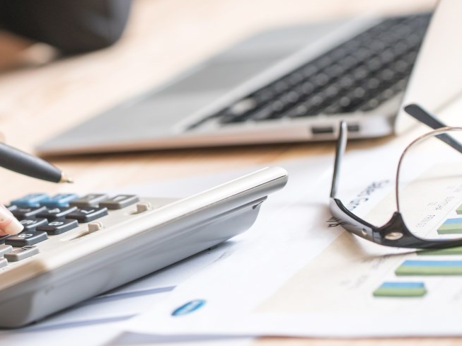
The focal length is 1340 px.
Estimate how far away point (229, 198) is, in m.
0.492
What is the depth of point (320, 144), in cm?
67.6
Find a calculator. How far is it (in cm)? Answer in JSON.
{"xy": [36, 254], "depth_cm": 48.0}
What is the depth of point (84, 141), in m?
0.737
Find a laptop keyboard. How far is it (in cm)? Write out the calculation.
Pixel: (338, 76)
Edges: (187, 128), (424, 35)
Apparent size = √((424 - 187)² + (128 - 35)²) = 255 px
Physical size ≈ 14.0 cm
Depth = focal length × physical size / apparent size = 1340 × 14.0 / 255 = 73.6 cm
